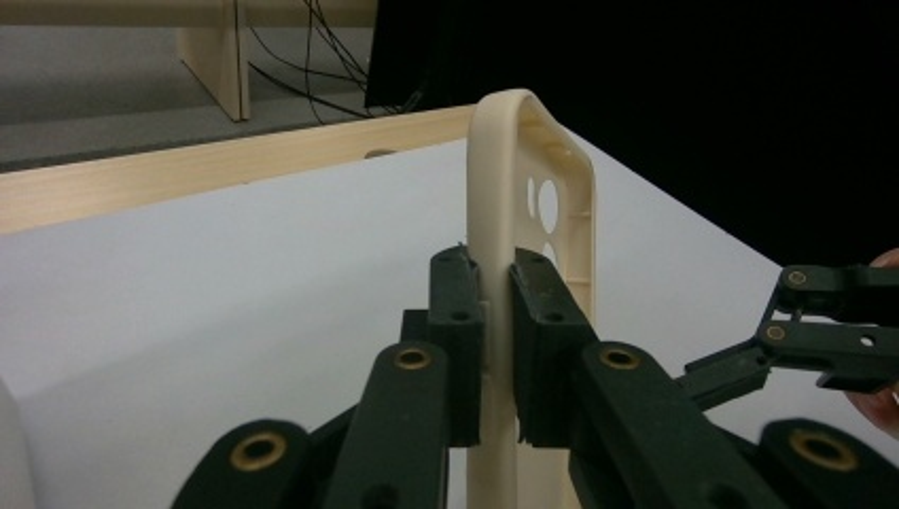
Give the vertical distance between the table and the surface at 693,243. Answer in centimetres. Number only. 0.0
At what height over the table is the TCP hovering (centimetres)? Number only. 15.2
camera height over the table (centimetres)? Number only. 22.9
